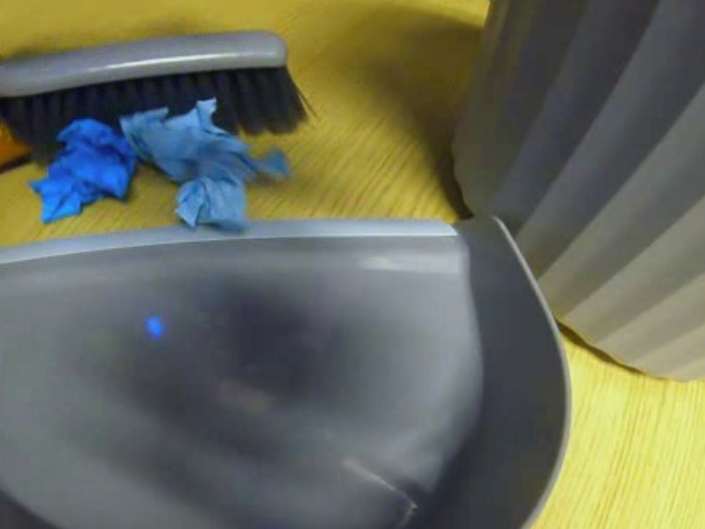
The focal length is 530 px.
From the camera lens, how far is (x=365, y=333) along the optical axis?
0.534ft

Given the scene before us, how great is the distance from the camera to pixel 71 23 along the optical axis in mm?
305

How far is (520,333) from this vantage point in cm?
14.9

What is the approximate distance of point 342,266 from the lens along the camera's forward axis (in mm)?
174

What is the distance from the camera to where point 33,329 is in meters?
0.145

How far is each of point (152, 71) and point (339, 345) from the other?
14.9 cm

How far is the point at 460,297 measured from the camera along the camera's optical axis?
17.5cm

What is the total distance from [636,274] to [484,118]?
8.4 centimetres

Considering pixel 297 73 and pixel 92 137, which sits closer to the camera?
pixel 92 137

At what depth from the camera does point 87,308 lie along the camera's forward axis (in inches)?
6.00

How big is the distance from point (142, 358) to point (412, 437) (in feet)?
0.287

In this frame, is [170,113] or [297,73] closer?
[170,113]

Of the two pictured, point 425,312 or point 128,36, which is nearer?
point 425,312

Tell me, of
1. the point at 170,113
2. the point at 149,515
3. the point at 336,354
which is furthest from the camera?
the point at 170,113

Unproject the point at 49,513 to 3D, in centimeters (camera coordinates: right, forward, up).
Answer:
(-8.5, 11.1, -7.8)

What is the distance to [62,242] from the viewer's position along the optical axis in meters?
0.161

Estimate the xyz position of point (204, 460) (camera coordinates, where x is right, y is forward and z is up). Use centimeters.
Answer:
(-4.1, 13.2, -6.3)

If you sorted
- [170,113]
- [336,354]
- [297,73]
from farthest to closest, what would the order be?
[297,73]
[170,113]
[336,354]

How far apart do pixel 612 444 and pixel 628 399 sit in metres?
0.023

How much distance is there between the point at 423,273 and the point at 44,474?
0.473ft

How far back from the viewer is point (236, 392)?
146 millimetres

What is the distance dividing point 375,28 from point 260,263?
0.245 meters

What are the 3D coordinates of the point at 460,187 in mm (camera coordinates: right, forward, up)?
(48, 220, 39)
